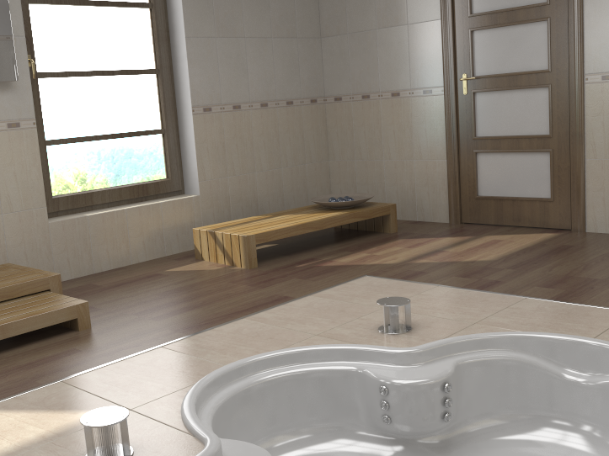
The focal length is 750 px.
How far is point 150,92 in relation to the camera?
5468 millimetres

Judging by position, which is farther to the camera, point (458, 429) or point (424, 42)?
point (424, 42)

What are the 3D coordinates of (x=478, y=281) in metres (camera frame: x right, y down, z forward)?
(0.94, 0.29, 4.12)

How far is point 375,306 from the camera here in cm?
376

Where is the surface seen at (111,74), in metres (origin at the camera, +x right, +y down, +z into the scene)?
(-1.36, -1.08, 5.20)

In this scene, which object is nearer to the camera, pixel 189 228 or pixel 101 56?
pixel 101 56

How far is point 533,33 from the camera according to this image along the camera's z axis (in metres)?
5.29

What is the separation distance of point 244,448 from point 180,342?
1060 mm

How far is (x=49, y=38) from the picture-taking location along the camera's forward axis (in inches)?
191

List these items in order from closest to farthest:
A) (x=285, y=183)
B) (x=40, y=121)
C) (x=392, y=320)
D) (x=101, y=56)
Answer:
1. (x=392, y=320)
2. (x=40, y=121)
3. (x=101, y=56)
4. (x=285, y=183)

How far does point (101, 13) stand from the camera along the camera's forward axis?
5126 millimetres

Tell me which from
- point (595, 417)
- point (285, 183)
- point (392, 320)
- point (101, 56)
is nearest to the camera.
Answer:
point (595, 417)

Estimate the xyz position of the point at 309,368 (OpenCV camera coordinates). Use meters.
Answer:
(0.02, 0.58, 3.10)

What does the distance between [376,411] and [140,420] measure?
97 centimetres

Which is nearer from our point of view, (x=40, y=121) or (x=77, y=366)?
(x=77, y=366)

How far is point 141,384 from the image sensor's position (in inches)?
113

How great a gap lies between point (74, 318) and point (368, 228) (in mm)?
2816

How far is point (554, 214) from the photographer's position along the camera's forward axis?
5393mm

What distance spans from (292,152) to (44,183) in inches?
88.0

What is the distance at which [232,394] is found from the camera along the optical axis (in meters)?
2.89

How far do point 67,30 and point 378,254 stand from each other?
2.57m

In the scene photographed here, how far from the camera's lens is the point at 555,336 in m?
3.10

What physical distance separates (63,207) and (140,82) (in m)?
1.10
